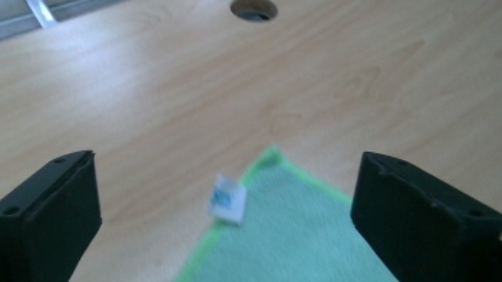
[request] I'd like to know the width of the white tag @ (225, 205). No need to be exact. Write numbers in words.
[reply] two centimetres
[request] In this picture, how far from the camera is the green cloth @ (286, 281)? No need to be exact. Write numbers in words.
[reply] seventeen centimetres
